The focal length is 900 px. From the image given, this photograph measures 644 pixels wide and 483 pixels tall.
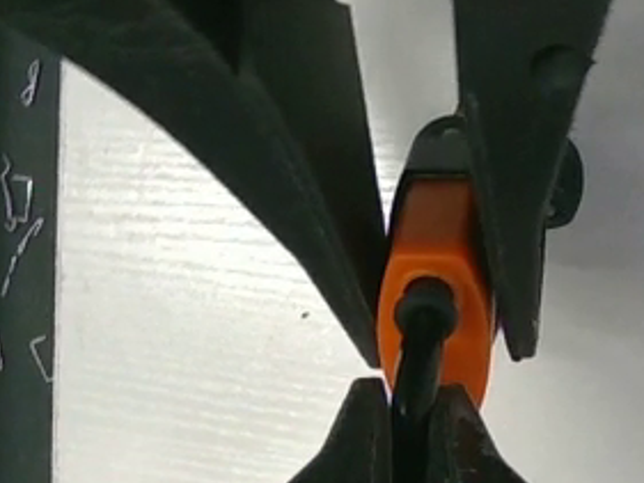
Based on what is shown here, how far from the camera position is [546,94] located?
0.378ft

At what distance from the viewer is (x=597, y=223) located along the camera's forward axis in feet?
0.708

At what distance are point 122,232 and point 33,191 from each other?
0.040 meters

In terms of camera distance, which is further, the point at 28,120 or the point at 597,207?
the point at 28,120

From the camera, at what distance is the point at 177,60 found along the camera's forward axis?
0.370 ft

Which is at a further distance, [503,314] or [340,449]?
[503,314]

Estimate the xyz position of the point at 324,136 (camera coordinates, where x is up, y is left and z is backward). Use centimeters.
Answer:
(1.7, -0.1, -14.5)

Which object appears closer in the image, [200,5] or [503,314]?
[200,5]

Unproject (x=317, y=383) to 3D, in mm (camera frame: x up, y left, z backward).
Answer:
(-38, 1, -239)

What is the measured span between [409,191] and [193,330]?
0.098 m

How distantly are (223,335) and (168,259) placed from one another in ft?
0.082

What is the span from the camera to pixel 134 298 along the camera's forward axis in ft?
0.820

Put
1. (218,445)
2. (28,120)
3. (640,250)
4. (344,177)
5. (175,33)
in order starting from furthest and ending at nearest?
(28,120), (218,445), (640,250), (344,177), (175,33)

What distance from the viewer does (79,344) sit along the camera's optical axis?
25.5 centimetres

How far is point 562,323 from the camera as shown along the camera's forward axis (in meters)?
0.220

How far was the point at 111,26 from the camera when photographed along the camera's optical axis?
4.09 inches

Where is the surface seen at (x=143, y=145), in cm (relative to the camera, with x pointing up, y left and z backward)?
(2.5, 4.6, -24.5)

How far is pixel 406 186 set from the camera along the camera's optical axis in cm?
17.2

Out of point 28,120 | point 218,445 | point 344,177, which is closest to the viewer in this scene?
point 344,177

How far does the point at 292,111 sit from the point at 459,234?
0.041m

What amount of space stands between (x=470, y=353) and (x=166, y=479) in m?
0.131

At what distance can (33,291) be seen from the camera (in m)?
0.276

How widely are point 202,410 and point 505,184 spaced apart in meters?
0.142
